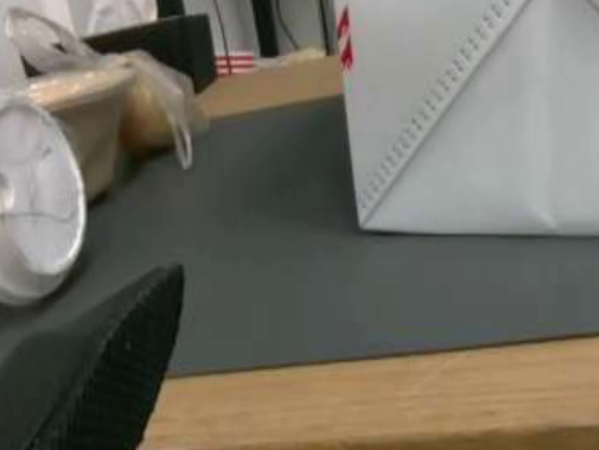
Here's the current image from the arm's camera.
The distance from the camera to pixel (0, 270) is 296 millimeters.
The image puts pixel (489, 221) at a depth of 252 millimeters.
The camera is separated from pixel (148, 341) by 106 millimeters.
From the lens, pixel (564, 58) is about 221 millimeters away.
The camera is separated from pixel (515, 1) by 226 millimeters.
